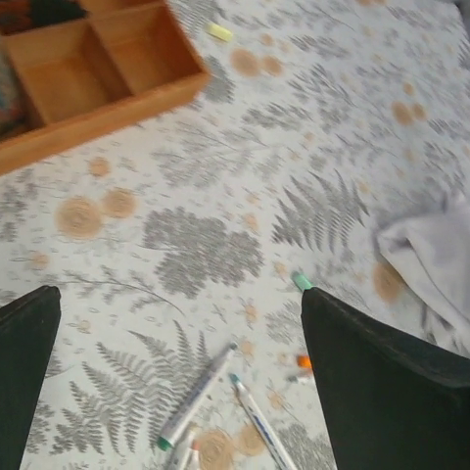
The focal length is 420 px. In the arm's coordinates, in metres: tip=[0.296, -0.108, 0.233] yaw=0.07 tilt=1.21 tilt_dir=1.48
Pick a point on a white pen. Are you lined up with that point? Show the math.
White pen: pixel (266, 431)
Spot straight below the gripper: (72, 338)
Gap right in the image ≈ 0.178 m
Gap up in the image ≈ -0.078 m
Image right, in the arm's axes = (cos(yaw), sin(yaw)) = (cos(0.07), sin(0.07)) = (0.998, 0.070)
Image up, in the arm's axes = (-sin(yaw), cos(yaw)) = (-0.070, 0.998)
Move = gap right × image right + gap up × image up = 0.178 × (0.998, 0.070) + (-0.078) × (-0.070, 0.998) = (0.183, -0.065) m
Target = tip + move = (0.296, -0.108) + (0.183, -0.065) = (0.479, -0.173) m
Distance to move = √(0.183² + (-0.065)²) = 0.194 m
Lined up (within 0.02 m)? 0.194 ≥ 0.02, so no
